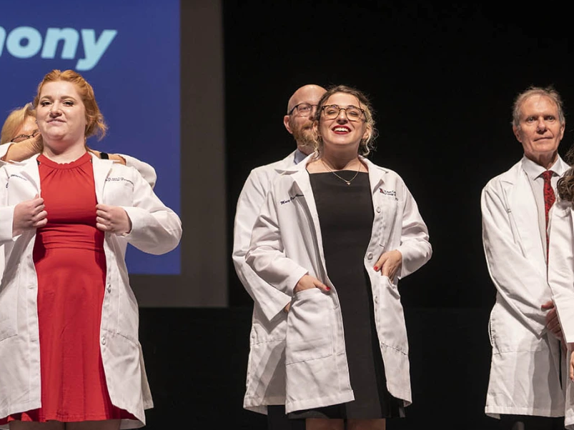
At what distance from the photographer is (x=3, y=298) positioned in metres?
4.87

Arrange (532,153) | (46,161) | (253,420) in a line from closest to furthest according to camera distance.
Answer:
(46,161), (532,153), (253,420)

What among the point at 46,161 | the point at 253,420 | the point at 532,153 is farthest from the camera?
the point at 253,420

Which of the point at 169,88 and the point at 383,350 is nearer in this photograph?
the point at 383,350

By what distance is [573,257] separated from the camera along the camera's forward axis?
18.0 feet

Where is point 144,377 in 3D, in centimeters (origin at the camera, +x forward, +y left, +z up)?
(530, 40, -45)

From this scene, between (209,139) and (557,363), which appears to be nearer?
(557,363)

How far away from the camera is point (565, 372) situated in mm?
5895

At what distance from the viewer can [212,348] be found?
8691 mm

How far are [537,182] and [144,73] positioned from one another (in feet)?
9.86

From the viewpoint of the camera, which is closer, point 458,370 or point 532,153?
point 532,153

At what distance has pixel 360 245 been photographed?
547 centimetres

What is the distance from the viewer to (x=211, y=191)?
29.9 ft

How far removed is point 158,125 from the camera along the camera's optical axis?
29.6 feet

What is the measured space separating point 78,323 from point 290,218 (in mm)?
963

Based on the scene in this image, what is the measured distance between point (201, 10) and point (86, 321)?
4588mm

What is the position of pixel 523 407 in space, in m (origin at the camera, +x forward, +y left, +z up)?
(6.01, -0.75, -0.61)

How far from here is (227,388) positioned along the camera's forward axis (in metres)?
8.66

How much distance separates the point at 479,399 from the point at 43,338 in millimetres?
4451

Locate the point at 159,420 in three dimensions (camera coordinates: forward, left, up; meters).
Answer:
(8.54, 0.58, -0.93)

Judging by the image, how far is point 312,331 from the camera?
5.28 metres

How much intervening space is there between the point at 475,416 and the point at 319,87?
2.56 meters

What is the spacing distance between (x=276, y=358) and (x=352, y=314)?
2.40 ft
